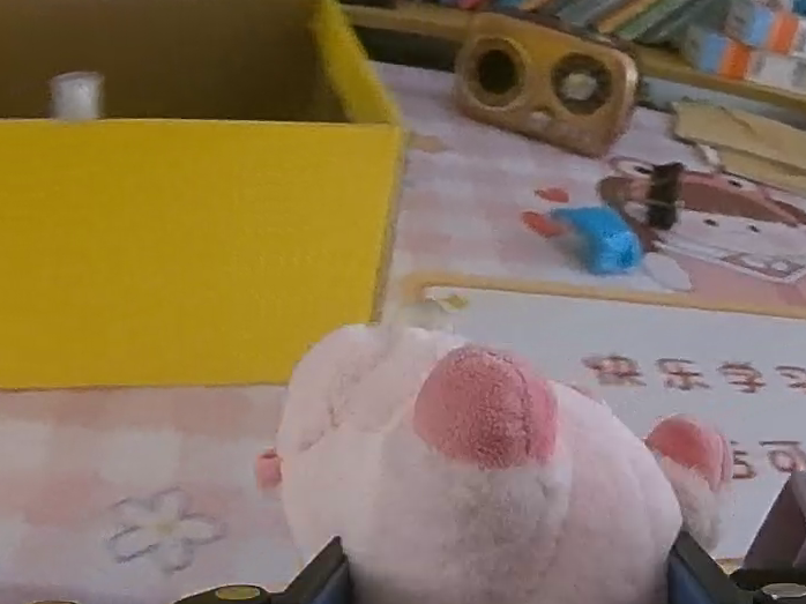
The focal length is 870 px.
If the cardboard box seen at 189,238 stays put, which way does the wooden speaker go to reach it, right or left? Left
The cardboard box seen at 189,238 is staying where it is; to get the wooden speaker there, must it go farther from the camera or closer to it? Closer
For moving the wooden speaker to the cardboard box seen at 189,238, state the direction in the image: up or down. Down
